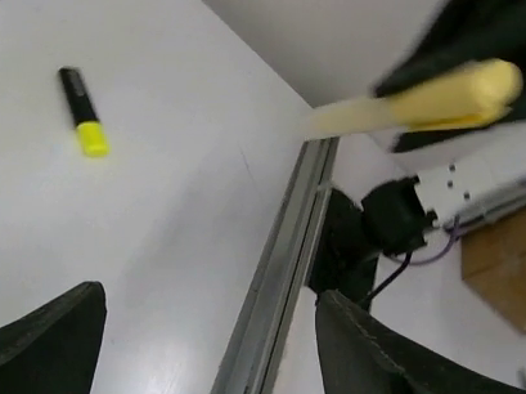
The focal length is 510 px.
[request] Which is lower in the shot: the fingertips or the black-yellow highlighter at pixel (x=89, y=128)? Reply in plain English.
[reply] The fingertips are lower in the shot.
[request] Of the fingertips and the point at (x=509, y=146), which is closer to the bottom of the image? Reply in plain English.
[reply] The fingertips are closer to the bottom edge than the point at (x=509, y=146).
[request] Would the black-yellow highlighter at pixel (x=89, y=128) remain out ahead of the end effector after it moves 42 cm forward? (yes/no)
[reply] no
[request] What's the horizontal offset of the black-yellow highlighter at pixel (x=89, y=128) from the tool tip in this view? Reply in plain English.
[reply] From here, 13.7 cm left.
